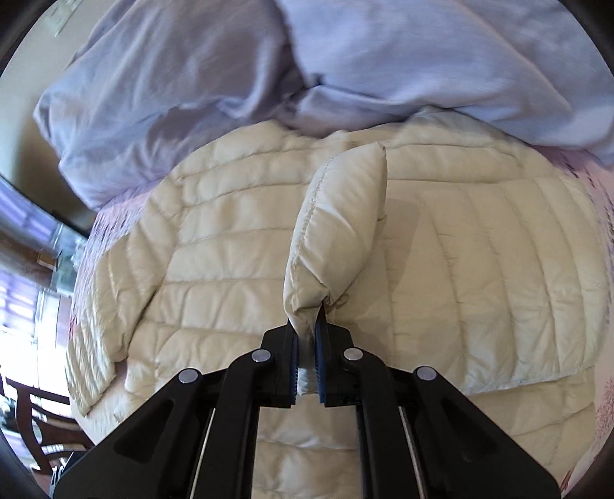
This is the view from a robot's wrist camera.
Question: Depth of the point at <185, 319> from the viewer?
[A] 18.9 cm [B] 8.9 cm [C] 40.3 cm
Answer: [A]

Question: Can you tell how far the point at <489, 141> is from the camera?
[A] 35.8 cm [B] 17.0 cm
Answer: [B]

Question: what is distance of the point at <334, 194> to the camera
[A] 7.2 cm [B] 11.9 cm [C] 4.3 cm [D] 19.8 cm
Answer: [B]

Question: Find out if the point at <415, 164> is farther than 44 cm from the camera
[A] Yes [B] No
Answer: [B]

